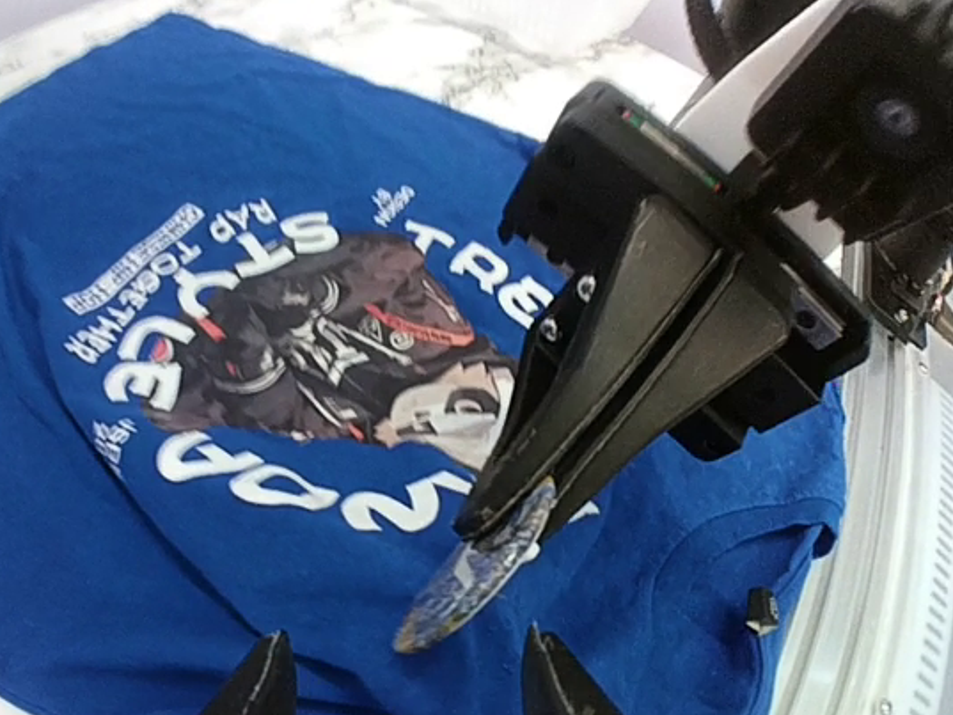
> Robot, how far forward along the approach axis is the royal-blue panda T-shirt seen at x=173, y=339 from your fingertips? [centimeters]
That'd be 16.9 centimeters.
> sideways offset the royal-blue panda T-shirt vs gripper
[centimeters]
That's 10.3 centimeters to the left.
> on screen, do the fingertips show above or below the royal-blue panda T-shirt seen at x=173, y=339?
In the image, the fingertips are below the royal-blue panda T-shirt seen at x=173, y=339.
